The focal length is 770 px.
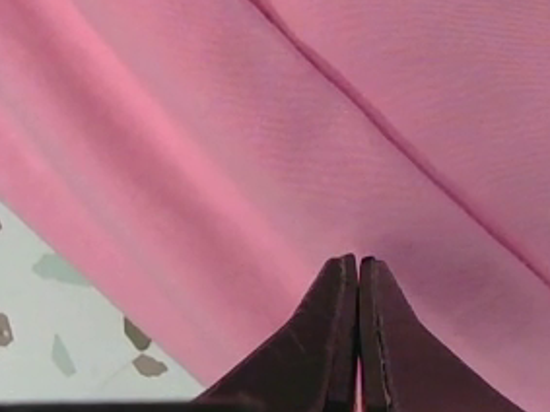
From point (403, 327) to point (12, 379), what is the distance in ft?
0.590

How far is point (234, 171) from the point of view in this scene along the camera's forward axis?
17.6cm

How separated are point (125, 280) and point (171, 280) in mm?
17

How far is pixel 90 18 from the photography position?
172mm

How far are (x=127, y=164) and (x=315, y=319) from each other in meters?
0.090

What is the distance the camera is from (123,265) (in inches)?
7.94

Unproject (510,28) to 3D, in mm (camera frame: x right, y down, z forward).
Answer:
(45, -34, 143)

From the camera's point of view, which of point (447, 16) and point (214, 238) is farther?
point (214, 238)

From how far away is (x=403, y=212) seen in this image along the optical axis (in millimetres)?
167

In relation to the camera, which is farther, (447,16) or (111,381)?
(111,381)

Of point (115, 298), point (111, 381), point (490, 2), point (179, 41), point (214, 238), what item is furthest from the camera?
point (111, 381)

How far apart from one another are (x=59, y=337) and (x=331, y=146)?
0.113 m

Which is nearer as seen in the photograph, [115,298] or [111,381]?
[115,298]

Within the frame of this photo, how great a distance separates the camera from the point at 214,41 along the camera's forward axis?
0.162m

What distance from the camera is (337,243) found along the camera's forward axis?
0.175 metres

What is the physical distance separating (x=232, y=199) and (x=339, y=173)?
0.029 m

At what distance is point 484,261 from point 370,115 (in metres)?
0.042

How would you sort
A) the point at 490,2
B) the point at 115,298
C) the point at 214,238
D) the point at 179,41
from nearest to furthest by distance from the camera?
1. the point at 490,2
2. the point at 179,41
3. the point at 214,238
4. the point at 115,298

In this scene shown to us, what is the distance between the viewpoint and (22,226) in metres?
0.215

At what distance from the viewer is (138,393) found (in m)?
0.232

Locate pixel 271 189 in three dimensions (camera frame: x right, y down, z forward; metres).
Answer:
(-0.001, -0.004, 0.173)

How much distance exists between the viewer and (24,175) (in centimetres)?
20.0

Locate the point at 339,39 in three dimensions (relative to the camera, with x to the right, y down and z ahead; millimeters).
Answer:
(13, -34, 157)
